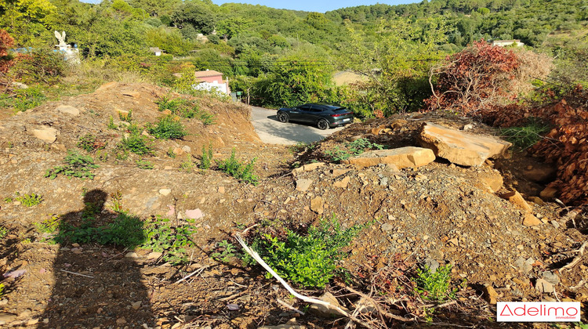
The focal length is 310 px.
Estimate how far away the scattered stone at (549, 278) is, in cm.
300.6
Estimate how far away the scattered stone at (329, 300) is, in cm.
252.1
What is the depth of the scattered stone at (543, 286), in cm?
291.8
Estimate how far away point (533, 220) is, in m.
3.66
